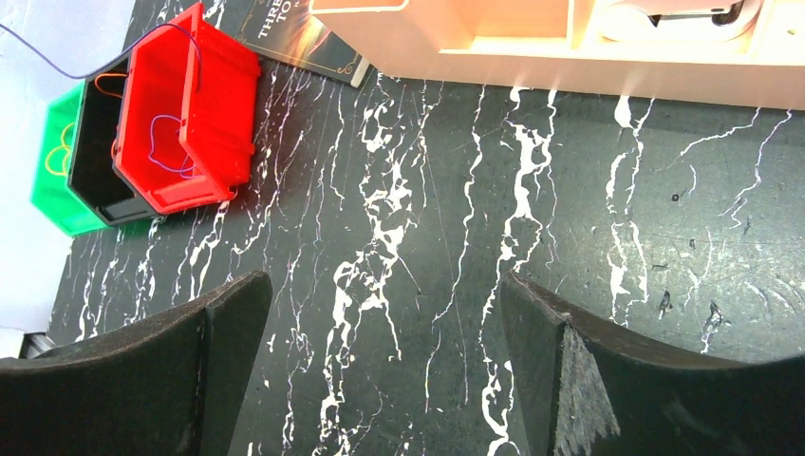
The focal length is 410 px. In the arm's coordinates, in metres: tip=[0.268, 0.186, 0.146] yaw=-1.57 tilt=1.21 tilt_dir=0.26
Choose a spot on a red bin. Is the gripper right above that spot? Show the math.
Red bin: pixel (188, 97)
Going straight down, the gripper lands at: (507, 304)
Gap right in the picture ≈ -0.244 m
Gap up in the picture ≈ 0.186 m
Picture right, in the arm's axes = (cos(yaw), sin(yaw)) = (cos(-1.57), sin(-1.57)) = (0.001, -1.000)
Picture up, in the arm's axes = (-sin(yaw), cos(yaw)) = (1.000, 0.001)
Move = gap right * picture right + gap up * picture up = -0.244 * (0.001, -1.000) + 0.186 * (1.000, 0.001) = (0.186, 0.244) m
Target = tip + move = (0.268, 0.186) + (0.186, 0.244) = (0.454, 0.430) m
Distance to move = sqrt(0.186^2 + 0.244^2) = 0.307 m
Lined up (within 0.02 m)? 0.307 >= 0.02, so no
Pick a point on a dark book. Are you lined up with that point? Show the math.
Dark book: pixel (283, 33)
Going straight down, the gripper lands at: (507, 304)
Gap right in the picture ≈ -0.208 m
Gap up in the picture ≈ 0.283 m
Picture right, in the arm's axes = (cos(yaw), sin(yaw)) = (cos(-1.57), sin(-1.57)) = (0.001, -1.000)
Picture up, in the arm's axes = (-sin(yaw), cos(yaw)) = (1.000, 0.001)
Move = gap right * picture right + gap up * picture up = -0.208 * (0.001, -1.000) + 0.283 * (1.000, 0.001) = (0.283, 0.208) m
Target = tip + move = (0.268, 0.186) + (0.283, 0.208) = (0.551, 0.394) m
Distance to move = sqrt(0.283^2 + 0.208^2) = 0.351 m
Lined up (within 0.02 m)? 0.351 >= 0.02, so no
